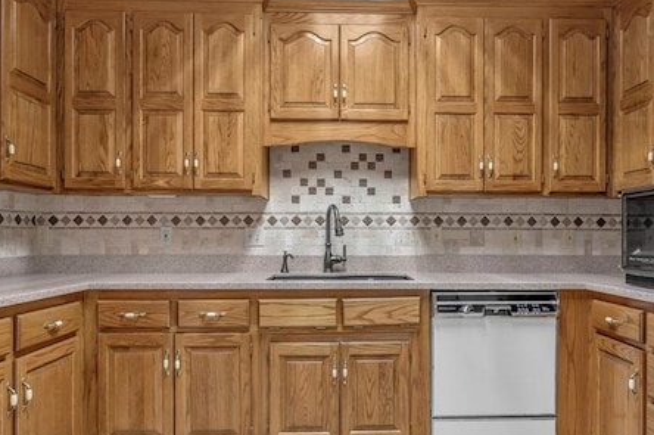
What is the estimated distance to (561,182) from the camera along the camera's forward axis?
3167mm

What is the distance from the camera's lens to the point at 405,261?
3.50 m

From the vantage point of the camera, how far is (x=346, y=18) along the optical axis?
3222 millimetres

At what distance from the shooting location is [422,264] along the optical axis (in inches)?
138

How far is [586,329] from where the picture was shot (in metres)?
2.81

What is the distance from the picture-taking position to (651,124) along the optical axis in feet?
8.87

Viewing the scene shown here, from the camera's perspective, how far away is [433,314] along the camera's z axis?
281 centimetres

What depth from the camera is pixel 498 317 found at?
280cm

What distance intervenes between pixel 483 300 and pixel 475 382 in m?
0.41

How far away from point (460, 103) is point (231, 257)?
1615 mm

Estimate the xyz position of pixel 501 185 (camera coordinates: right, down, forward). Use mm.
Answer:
(978, -180, 3157)

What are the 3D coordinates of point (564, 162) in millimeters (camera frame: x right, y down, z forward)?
(1339, -306, 3163)

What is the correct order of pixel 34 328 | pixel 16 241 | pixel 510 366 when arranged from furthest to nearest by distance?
1. pixel 16 241
2. pixel 510 366
3. pixel 34 328

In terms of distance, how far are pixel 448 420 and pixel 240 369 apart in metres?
1.06

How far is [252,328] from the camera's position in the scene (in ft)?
9.27

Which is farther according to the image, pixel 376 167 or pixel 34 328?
pixel 376 167

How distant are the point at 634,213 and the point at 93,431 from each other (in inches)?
110

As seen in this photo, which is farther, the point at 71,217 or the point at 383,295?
the point at 71,217

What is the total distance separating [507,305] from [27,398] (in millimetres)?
2173

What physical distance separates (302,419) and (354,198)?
1.36 meters

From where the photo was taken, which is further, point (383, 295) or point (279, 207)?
point (279, 207)

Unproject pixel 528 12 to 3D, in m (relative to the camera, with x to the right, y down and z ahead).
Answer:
(1.12, -1.14, 3.18)

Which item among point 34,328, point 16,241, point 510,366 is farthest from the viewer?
point 16,241
